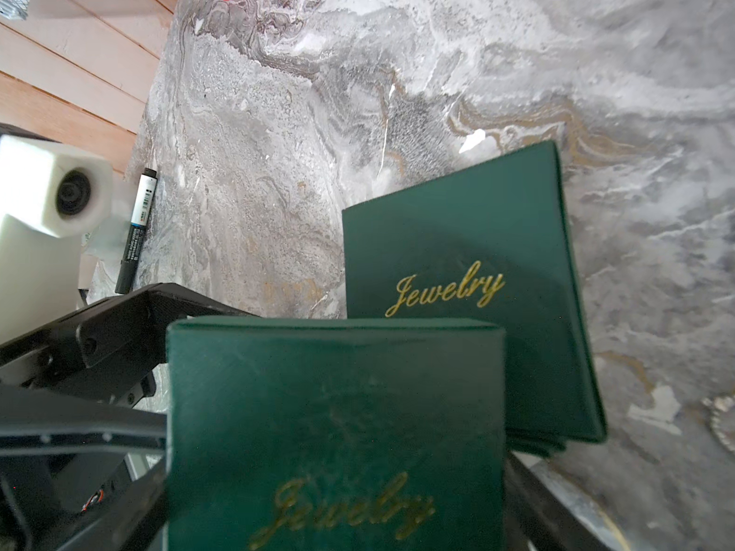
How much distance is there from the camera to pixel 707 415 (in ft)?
0.348

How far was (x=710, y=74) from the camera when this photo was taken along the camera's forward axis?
115 millimetres

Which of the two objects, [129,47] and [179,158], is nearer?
[179,158]

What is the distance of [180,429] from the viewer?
0.220ft

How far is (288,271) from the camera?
214mm

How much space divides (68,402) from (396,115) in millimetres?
186

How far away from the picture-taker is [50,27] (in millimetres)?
365

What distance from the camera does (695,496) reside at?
10.5cm

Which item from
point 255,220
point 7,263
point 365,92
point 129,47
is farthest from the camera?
point 129,47

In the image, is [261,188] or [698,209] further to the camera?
[261,188]

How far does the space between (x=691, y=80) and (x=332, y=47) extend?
0.631 feet

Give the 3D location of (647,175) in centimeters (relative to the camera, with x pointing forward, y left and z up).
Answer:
(12.1, -9.9, 3.3)

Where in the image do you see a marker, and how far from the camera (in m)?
(137,232), 0.354 m

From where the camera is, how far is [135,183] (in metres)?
0.397

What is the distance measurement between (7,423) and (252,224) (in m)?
0.185

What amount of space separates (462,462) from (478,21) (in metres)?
0.185

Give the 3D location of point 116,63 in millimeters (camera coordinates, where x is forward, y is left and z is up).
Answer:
(421, 367, 289)

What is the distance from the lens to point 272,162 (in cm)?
24.0

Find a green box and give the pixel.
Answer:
[336,431]
